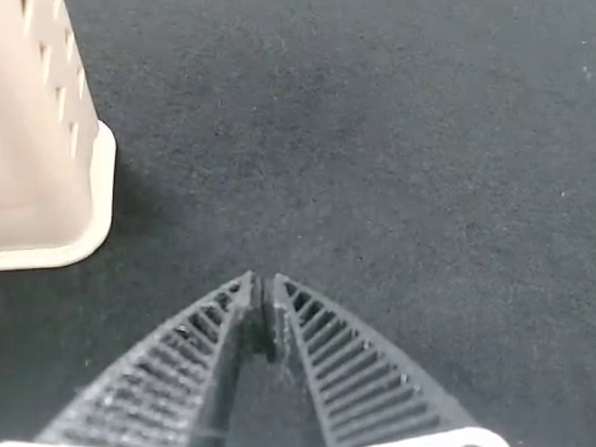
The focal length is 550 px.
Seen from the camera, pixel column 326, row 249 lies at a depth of 213 millimetres.
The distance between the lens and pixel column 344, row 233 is 217 millimetres.
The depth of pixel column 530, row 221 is 226 millimetres.
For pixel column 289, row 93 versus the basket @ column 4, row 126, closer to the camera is the basket @ column 4, row 126.
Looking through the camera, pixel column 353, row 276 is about 207 millimetres away.
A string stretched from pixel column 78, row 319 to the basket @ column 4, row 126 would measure 78 millimetres.
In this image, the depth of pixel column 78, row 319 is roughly 193 millimetres.
